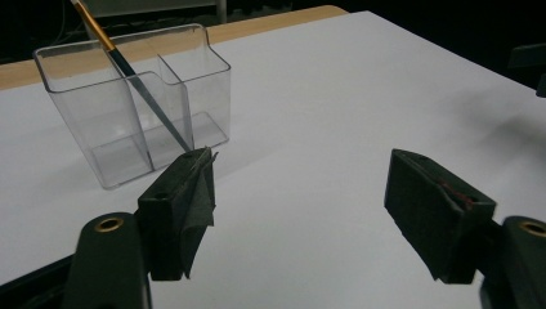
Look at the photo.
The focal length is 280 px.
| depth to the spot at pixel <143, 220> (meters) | 0.069 |
